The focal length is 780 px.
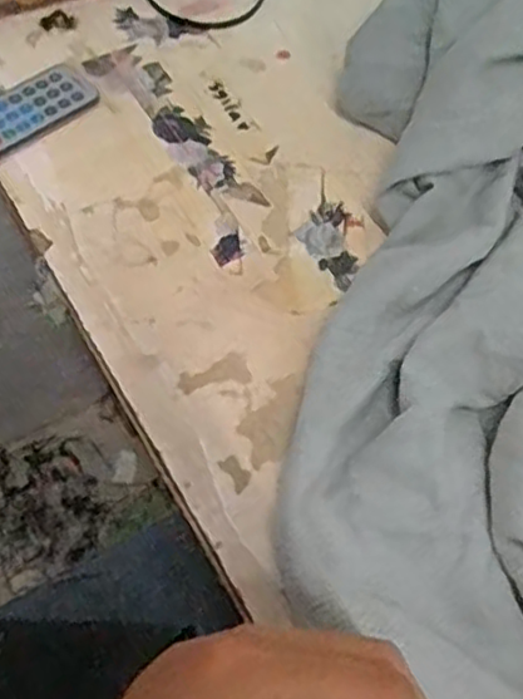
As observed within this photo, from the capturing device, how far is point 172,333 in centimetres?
40.4

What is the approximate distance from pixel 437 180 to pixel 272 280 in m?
0.104

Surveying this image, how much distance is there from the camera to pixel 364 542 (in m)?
0.341

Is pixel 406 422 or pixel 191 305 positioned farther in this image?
pixel 191 305

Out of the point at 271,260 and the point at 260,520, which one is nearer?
the point at 260,520

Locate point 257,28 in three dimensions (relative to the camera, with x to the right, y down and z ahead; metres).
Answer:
(-0.002, -0.216, 0.520)

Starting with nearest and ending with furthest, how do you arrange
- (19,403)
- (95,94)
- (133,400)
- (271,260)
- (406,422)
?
1. (406,422)
2. (133,400)
3. (271,260)
4. (95,94)
5. (19,403)

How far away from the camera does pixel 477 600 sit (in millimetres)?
334

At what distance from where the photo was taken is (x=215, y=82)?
0.490m

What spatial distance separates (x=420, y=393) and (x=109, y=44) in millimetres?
309

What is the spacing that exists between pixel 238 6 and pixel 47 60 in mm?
138

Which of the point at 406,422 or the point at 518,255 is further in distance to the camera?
the point at 518,255

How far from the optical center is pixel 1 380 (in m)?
1.041

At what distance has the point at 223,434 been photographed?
37.8cm

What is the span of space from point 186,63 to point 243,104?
50 mm

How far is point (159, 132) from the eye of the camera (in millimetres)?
465

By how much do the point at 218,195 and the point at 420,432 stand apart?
7.38 inches

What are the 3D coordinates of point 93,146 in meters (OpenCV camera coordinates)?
(-0.099, -0.120, 0.458)

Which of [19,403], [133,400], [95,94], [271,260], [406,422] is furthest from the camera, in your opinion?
[19,403]

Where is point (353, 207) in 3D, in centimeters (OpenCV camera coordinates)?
(5.4, -8.3, 45.4)

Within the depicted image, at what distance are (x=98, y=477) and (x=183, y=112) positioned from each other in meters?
0.734

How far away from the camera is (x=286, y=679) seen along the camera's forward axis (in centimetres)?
22.1

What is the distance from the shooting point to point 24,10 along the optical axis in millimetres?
496
